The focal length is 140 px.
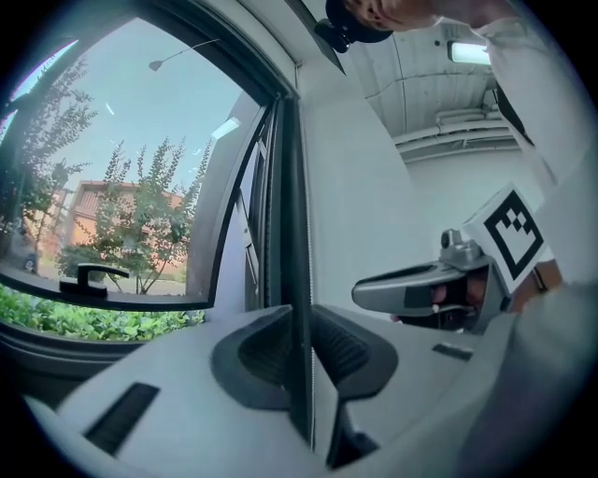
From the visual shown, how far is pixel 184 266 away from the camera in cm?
29.5

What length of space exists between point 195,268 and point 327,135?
0.510 meters

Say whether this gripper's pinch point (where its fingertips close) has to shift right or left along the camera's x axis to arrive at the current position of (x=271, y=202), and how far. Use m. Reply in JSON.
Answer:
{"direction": "left", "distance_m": 0.064}

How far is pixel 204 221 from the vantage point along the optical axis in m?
0.336

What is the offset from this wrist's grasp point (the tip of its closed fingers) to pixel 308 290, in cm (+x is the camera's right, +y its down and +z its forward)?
(1.0, 5.0, 15.5)

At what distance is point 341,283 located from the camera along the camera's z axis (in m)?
0.251

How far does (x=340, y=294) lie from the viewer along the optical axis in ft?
0.812

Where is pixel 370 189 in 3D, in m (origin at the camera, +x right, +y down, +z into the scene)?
(0.140, -0.095, 0.254)

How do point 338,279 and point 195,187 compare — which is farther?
point 195,187

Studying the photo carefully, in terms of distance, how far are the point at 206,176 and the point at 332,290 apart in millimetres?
423

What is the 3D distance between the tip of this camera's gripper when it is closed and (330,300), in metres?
0.168

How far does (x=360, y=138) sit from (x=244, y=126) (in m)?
0.391

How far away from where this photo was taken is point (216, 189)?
356 millimetres

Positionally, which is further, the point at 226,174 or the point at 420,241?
the point at 226,174

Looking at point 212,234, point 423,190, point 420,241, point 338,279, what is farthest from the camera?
point 423,190

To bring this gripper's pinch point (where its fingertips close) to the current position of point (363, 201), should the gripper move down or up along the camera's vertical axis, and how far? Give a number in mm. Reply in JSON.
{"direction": "up", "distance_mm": 125}

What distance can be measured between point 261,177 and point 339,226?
0.264 meters

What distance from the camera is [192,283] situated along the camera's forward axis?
312 mm

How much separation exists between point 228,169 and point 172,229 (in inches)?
9.23

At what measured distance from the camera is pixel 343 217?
27.6cm

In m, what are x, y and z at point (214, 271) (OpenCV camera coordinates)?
(-0.232, 0.091, 0.346)

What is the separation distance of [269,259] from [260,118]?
51.6cm

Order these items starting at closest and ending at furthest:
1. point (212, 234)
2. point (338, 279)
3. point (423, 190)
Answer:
point (338, 279) < point (212, 234) < point (423, 190)

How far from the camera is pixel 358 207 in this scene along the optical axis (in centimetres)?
26.2

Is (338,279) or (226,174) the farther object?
(226,174)

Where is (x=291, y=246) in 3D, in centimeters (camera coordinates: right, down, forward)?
(-1.5, 1.8, 28.0)

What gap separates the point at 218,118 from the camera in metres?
0.319
